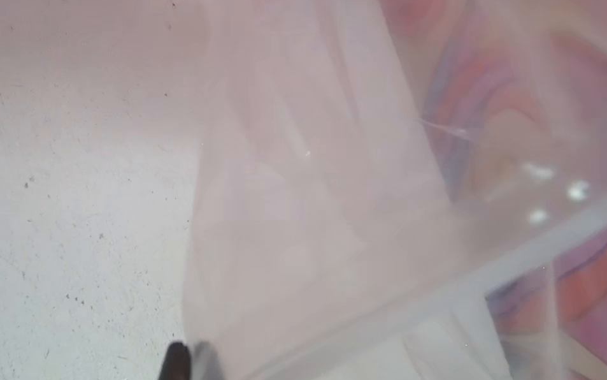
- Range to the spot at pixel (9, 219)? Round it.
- approximately 25 cm
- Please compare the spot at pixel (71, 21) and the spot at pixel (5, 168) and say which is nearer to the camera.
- the spot at pixel (5, 168)
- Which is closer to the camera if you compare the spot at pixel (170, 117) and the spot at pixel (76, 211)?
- the spot at pixel (76, 211)
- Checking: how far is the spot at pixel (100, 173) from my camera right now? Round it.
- approximately 29 cm
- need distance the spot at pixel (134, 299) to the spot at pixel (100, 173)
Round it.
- approximately 9 cm
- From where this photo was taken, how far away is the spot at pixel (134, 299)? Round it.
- approximately 31 cm
